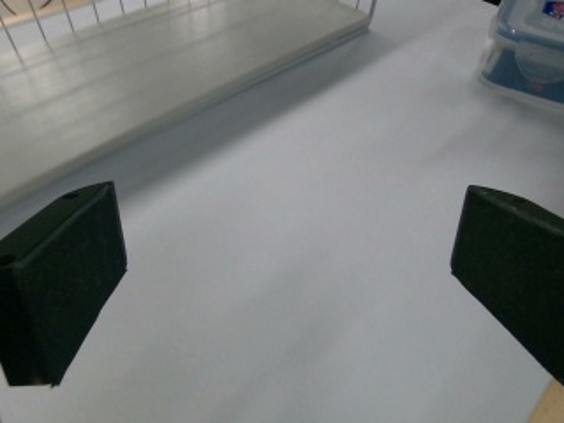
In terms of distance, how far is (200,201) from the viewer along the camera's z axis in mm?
240

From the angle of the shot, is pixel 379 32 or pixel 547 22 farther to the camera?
pixel 379 32

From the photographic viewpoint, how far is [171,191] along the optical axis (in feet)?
0.798

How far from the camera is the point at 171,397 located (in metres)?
0.168

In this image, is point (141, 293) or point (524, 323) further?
point (141, 293)

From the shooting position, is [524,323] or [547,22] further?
[547,22]

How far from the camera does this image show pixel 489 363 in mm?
192

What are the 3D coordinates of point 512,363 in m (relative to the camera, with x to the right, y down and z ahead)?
(0.113, 0.075, 0.193)

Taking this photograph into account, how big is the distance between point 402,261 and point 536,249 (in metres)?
0.151

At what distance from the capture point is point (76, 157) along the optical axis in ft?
0.771

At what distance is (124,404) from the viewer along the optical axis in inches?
6.48

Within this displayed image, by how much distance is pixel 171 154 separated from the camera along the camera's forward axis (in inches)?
10.38

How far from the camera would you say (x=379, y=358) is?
0.189m

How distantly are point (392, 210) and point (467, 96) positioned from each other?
0.159 meters

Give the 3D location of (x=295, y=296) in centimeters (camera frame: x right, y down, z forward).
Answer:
(0.7, 4.6, 20.5)

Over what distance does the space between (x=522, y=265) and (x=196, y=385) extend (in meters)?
0.145

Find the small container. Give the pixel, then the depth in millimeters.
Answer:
[552, 46], 300 millimeters

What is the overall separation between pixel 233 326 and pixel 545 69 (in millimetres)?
313
